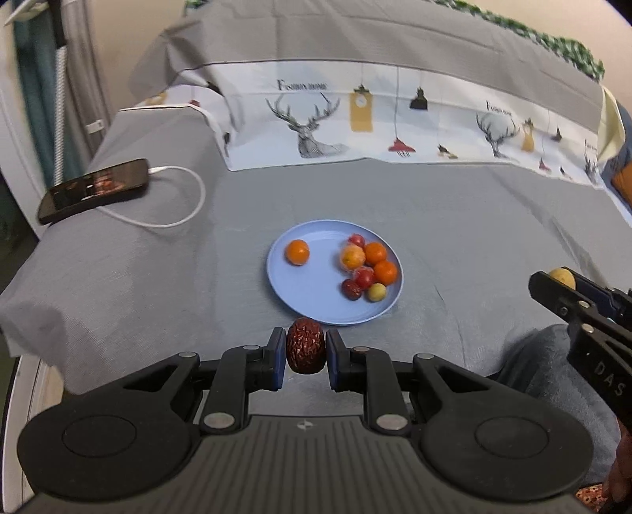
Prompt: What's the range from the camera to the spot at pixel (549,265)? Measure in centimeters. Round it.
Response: 47 centimeters

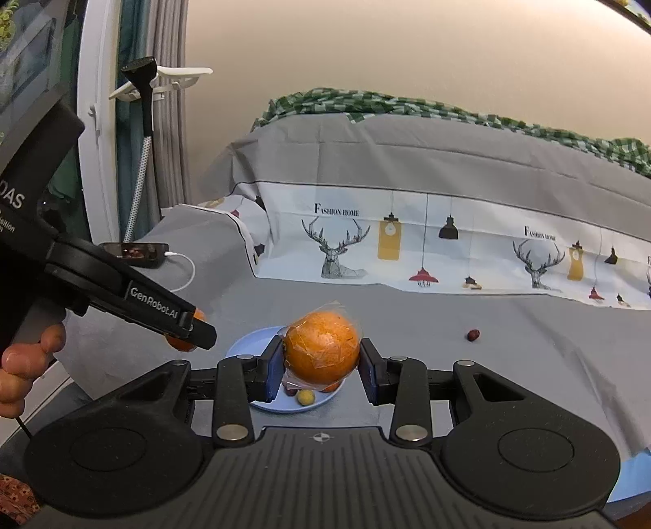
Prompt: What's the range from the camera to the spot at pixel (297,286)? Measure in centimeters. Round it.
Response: 76 centimeters

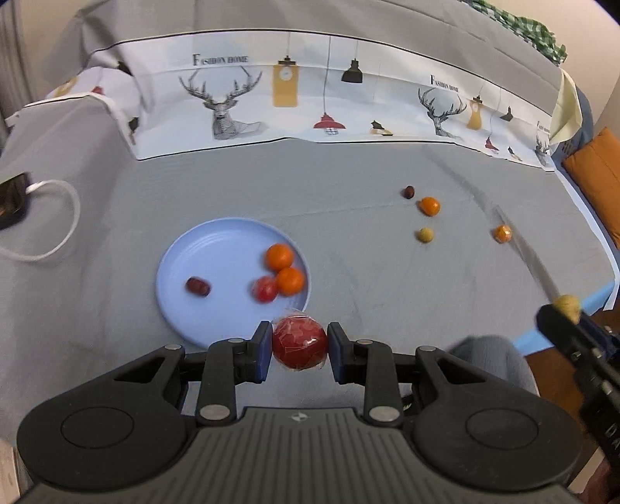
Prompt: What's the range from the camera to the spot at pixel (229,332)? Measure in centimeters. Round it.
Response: 34 centimeters

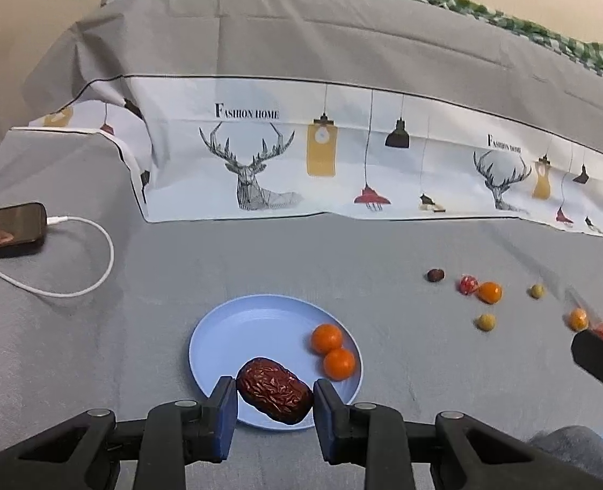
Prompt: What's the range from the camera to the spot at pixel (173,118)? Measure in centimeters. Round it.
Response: 70 centimeters

